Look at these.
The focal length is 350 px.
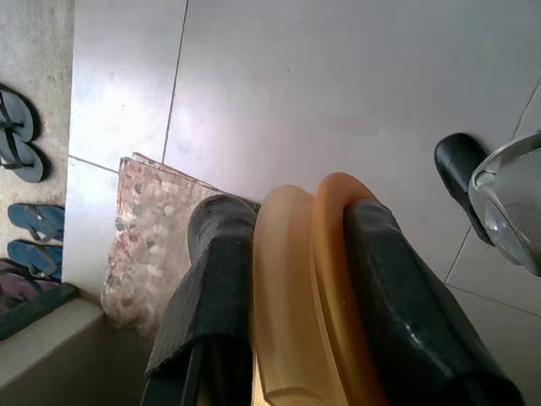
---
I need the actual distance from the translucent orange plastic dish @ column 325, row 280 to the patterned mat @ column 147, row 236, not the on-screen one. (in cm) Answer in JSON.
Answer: {"estimate_cm": 75.1}
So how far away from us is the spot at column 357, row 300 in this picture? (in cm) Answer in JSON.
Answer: {"estimate_cm": 6.7}
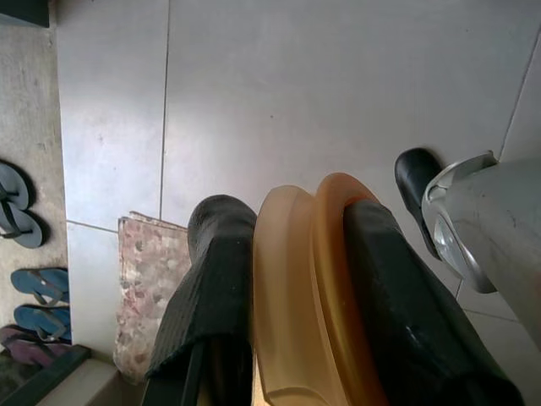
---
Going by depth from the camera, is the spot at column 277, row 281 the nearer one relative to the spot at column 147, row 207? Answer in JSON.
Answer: {"estimate": true}
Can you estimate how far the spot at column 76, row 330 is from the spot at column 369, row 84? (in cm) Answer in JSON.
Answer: {"estimate_cm": 88.4}
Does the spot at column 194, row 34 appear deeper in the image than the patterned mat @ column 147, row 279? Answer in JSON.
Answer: {"estimate": false}
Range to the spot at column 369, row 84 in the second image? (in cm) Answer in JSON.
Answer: {"estimate_cm": 55.6}
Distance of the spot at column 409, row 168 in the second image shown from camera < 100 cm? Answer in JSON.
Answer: {"estimate": true}
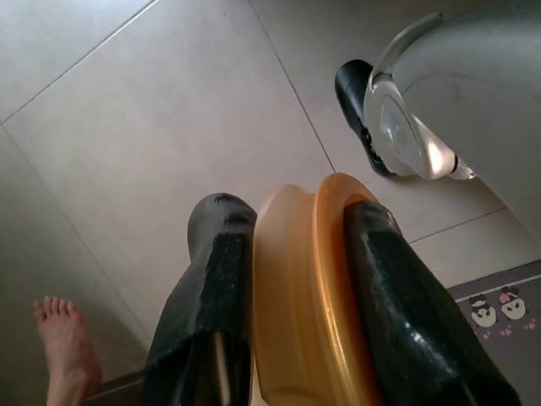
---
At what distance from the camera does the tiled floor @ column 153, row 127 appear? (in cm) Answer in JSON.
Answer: {"estimate_cm": 65.4}
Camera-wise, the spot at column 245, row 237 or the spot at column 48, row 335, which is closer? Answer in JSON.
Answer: {"estimate": "spot at column 245, row 237"}
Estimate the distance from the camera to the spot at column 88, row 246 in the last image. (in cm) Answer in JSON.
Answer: {"estimate_cm": 76.5}
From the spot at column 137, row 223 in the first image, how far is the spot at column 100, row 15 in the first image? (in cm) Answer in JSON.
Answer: {"estimate_cm": 42.5}
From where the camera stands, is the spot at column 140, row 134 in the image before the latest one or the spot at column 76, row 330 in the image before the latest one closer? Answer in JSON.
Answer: {"estimate": "spot at column 140, row 134 in the image before the latest one"}
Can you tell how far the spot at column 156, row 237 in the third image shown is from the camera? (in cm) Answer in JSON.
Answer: {"estimate_cm": 71.7}
